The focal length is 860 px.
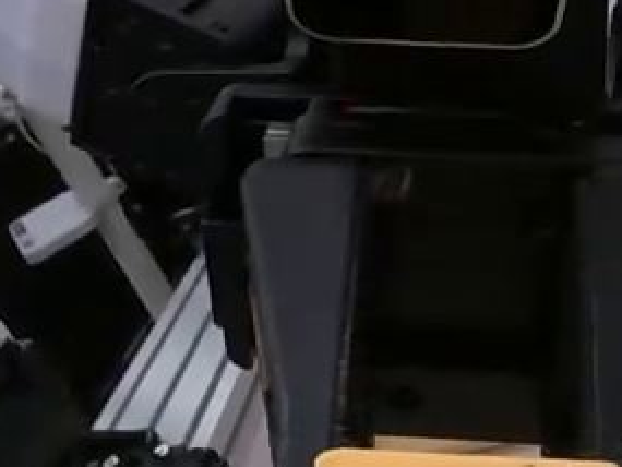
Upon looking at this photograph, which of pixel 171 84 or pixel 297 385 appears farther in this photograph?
pixel 171 84

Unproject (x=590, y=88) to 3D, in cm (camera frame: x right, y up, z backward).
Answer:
(5.1, 2.7, -15.2)

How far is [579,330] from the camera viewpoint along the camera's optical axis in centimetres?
12.3

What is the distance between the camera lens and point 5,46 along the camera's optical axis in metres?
0.256

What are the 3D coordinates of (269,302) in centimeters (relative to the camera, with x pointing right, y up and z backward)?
(-0.6, -1.0, -12.7)

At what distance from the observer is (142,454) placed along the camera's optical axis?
0.549m

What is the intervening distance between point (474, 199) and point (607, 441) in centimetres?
5.0

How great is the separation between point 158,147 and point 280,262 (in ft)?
0.414

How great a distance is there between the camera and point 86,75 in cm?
24.7

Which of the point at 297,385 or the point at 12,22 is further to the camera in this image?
the point at 12,22

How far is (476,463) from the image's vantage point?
0.090 meters

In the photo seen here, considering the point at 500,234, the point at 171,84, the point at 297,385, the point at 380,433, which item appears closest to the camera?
the point at 297,385

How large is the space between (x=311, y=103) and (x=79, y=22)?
0.350 feet

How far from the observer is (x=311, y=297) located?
0.126m

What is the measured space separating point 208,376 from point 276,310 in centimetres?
55.8

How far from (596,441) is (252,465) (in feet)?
1.664

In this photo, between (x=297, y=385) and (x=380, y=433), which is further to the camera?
(x=380, y=433)

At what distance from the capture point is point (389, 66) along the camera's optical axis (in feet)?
0.515

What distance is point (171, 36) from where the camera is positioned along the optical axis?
0.233m

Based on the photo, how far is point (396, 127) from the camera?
15.1 cm

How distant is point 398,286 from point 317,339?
42 millimetres

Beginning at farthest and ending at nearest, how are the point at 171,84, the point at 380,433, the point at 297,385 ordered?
1. the point at 171,84
2. the point at 380,433
3. the point at 297,385

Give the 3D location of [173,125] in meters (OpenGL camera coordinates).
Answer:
(-0.038, 0.030, -0.242)
